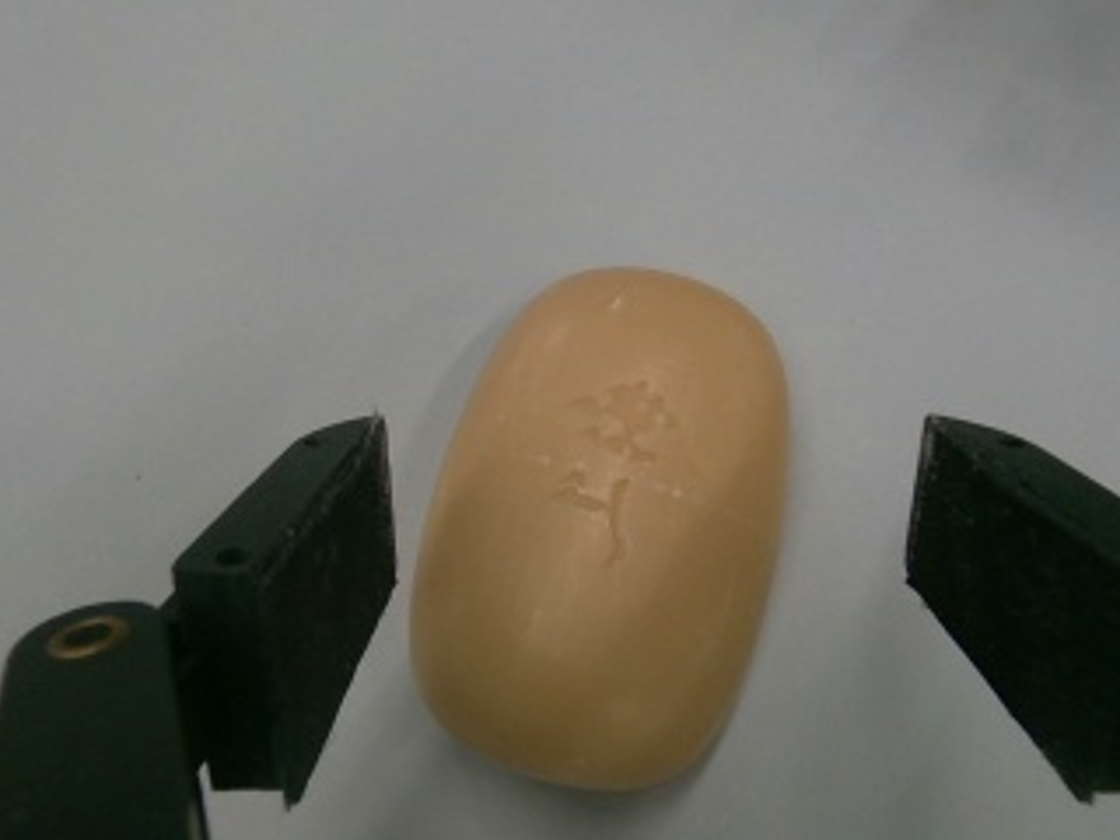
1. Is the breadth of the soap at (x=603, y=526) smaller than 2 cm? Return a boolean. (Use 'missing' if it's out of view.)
False
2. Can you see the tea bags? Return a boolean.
False
